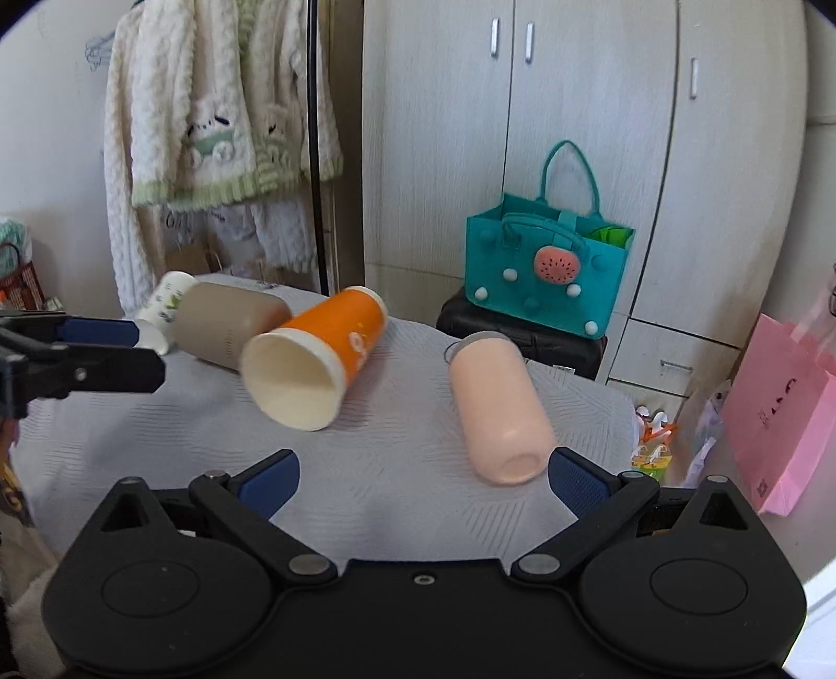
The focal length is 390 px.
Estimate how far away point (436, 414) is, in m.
0.305
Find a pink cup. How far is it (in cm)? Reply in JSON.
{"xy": [509, 434], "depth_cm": 22.7}
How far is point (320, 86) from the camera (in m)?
0.699
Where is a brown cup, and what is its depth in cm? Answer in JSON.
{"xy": [216, 322], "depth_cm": 29.4}
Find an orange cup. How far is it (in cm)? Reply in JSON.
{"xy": [297, 369], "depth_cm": 27.1}
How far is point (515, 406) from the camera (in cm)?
23.7
